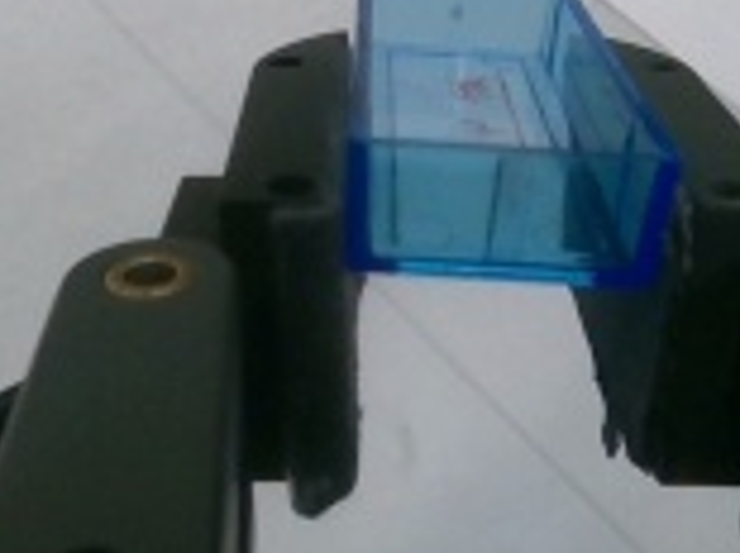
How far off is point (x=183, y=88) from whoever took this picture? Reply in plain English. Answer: The photo places point (x=183, y=88) at a depth of 8.9 inches.
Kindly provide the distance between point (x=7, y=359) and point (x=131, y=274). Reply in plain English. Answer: Measured in 3D, the distance from point (x=7, y=359) to point (x=131, y=274) is 4.9 inches.
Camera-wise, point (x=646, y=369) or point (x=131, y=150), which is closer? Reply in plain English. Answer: From the camera's viewpoint, the closer of point (x=646, y=369) and point (x=131, y=150) is point (x=646, y=369).
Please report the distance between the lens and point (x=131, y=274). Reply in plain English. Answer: The camera is separated from point (x=131, y=274) by 3.2 inches.
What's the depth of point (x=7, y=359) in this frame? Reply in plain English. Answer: The distance from the camera to point (x=7, y=359) comes out to 7.7 inches.
